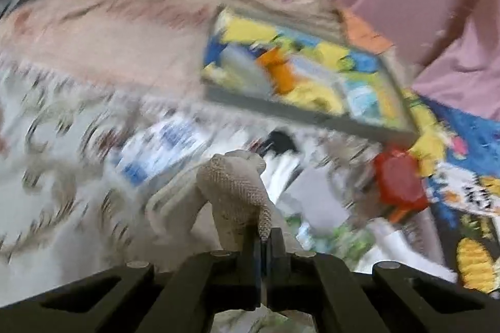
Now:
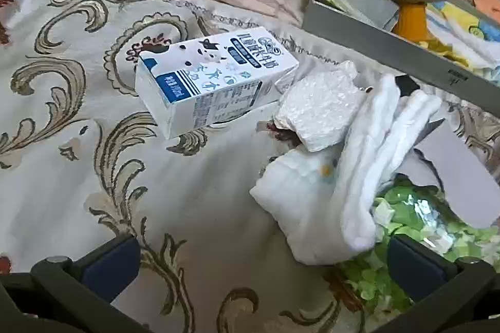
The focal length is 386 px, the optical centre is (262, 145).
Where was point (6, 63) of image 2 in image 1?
[11, 167]
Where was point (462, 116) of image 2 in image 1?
[330, 145]
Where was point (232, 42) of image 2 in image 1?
[163, 130]
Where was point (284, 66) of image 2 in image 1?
[198, 143]
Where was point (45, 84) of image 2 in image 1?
[48, 181]
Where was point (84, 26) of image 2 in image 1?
[57, 129]
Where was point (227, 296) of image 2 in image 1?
hidden
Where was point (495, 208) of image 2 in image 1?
[339, 219]
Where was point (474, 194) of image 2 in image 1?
[324, 213]
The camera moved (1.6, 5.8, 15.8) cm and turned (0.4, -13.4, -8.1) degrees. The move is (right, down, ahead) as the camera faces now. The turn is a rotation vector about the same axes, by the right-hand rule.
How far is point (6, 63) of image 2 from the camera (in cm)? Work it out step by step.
Match in image 1: (11, 167)
Lens distortion: too large to triangulate
Depth by eye ≈ 23.9 cm
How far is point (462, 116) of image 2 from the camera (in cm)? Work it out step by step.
Match in image 1: (330, 145)
Lens distortion: too large to triangulate
Depth by eye ≈ 36.2 cm
